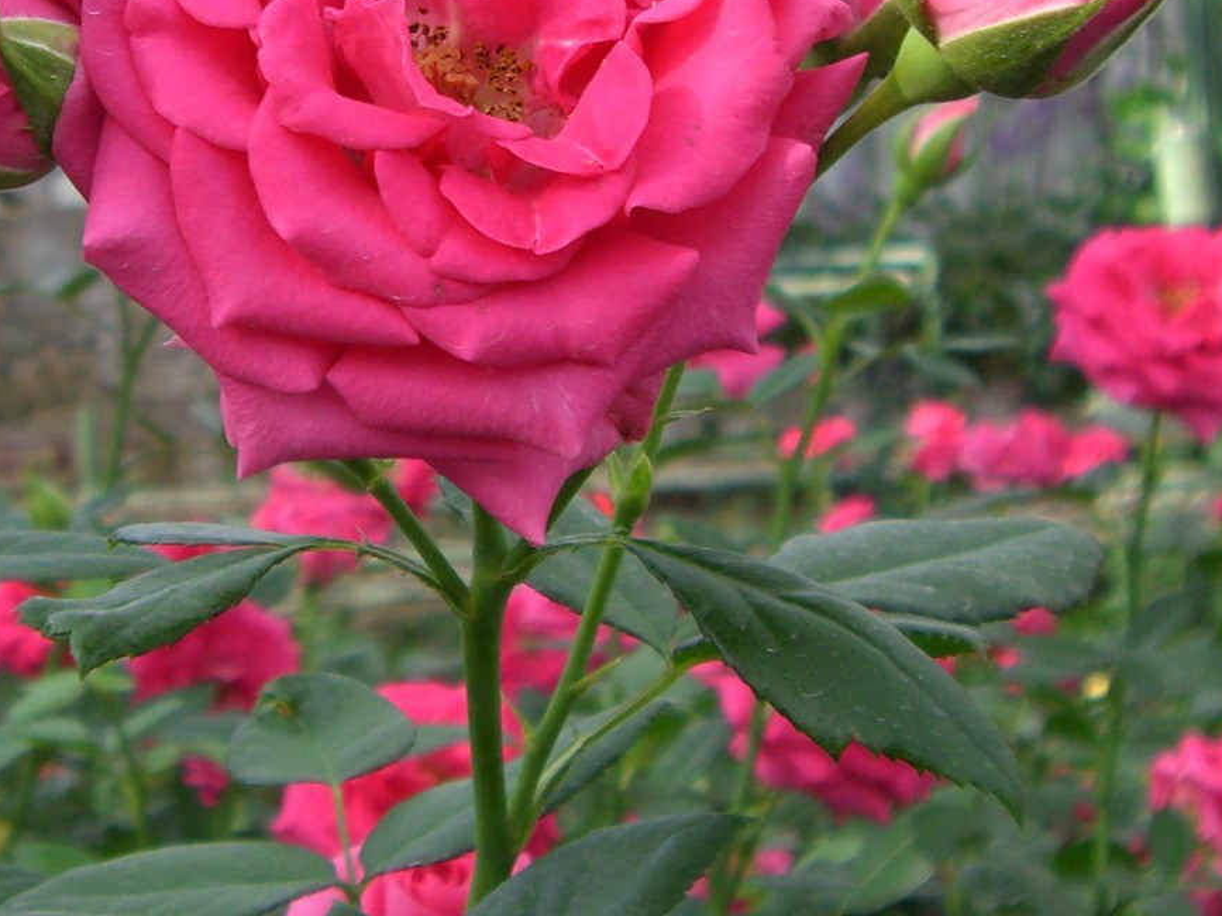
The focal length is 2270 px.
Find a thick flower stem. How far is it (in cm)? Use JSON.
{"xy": [1118, 677], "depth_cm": 46.7}
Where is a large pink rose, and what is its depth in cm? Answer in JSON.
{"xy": [450, 128], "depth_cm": 20.2}
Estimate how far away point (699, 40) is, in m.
0.205
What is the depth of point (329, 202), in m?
0.199
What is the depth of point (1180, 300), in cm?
55.2
